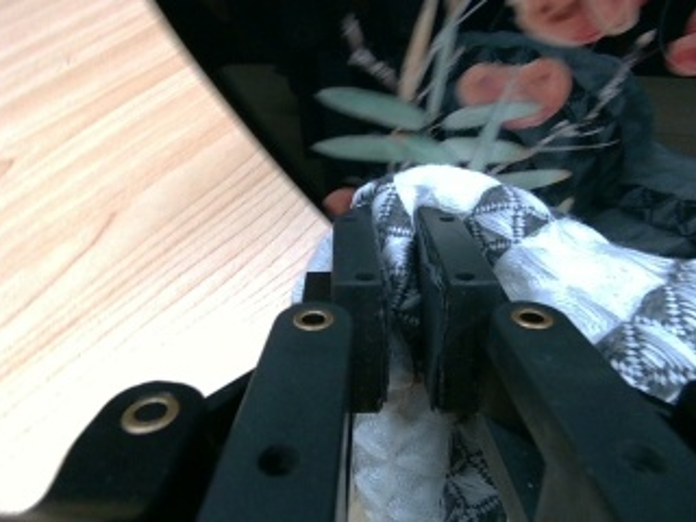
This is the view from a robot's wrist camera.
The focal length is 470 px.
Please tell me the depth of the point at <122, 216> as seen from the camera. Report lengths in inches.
7.1 in.
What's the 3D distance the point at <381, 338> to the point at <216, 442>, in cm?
3.1 cm.
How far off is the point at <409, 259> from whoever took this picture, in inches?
4.1 in.
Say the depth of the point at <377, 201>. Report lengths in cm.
11.5 cm.
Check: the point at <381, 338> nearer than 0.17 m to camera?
Yes.
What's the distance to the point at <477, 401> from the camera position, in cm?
8.4 cm.
